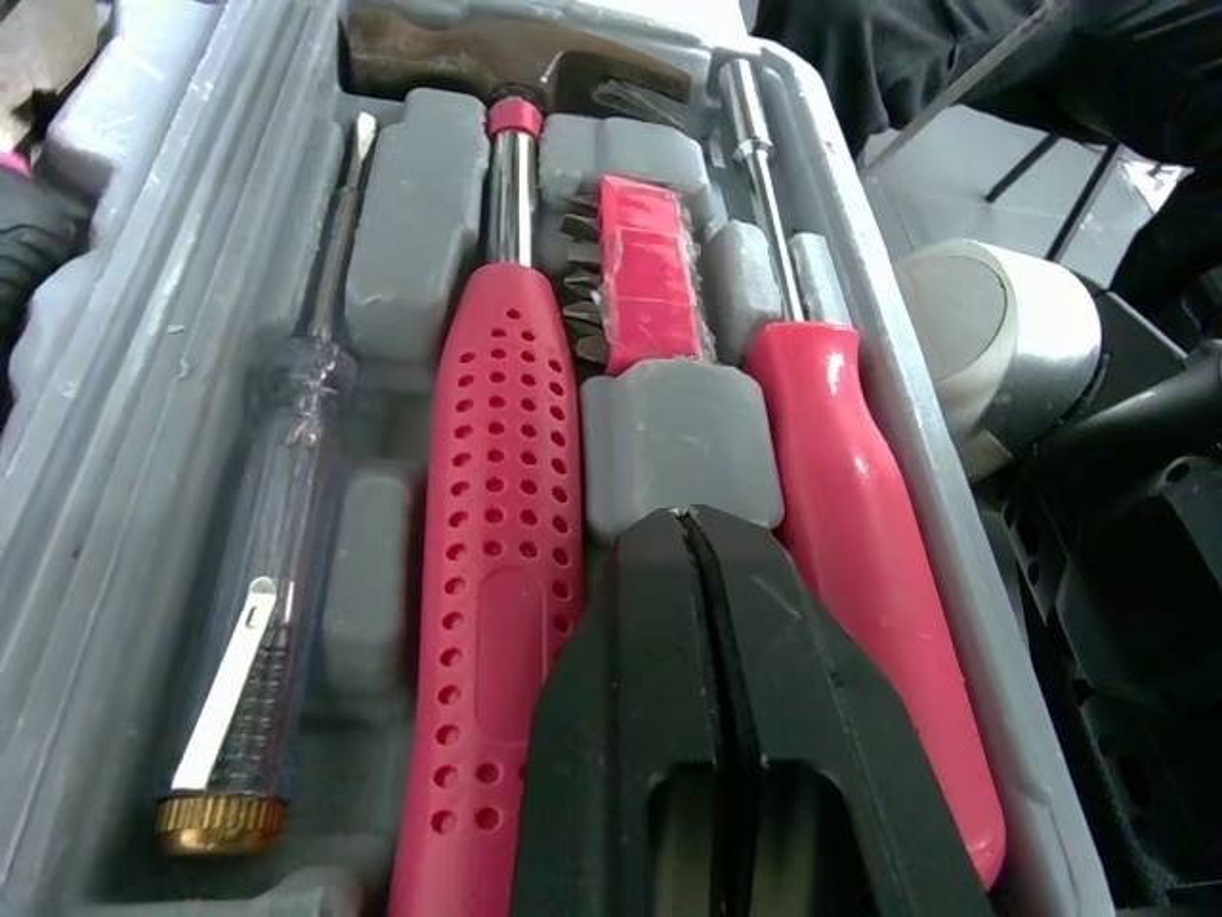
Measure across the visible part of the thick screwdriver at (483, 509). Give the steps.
True size ~ 2.0 cm
Opposite edges: (429, 504), (581, 518)
Apparent size = sqrt((581 - 429)**2 + (518 - 504)**2) = 153 px
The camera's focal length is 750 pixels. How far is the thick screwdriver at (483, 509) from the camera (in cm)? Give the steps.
Distance = focal length * true size / apparent size = 750 * 2.0 / 153 = 9.8 cm
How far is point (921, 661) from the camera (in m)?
0.094
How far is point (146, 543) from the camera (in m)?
0.081
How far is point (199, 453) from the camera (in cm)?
8.9
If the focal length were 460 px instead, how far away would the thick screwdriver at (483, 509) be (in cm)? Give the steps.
Distance = focal length * true size / apparent size = 460 * 2.0 / 153 = 6.0 cm
